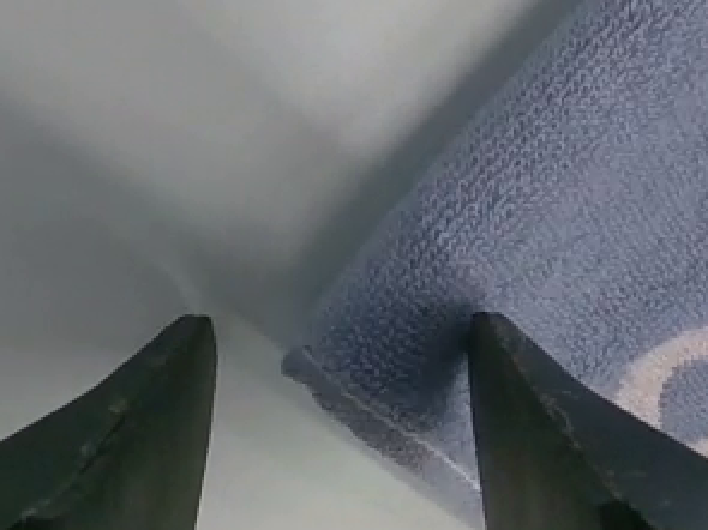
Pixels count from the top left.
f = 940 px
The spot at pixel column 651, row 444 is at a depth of 95 mm.
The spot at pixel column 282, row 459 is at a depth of 161 mm.
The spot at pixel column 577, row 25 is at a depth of 143 mm.
